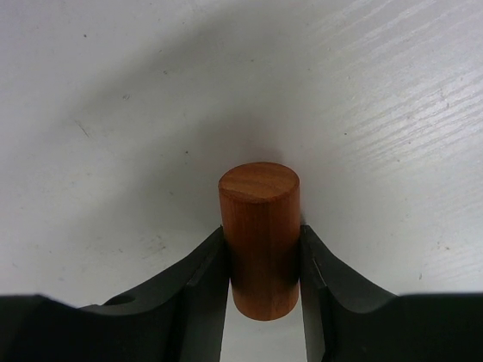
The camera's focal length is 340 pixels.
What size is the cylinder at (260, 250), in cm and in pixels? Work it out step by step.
Physical size ≈ 6.3 cm
Endpoints: (258, 162), (262, 320)
Size in pixels = √((262 - 258)² + (320 - 162)²) = 158 px
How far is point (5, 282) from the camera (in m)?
0.171
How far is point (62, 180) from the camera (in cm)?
13.9
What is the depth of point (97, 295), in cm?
17.5
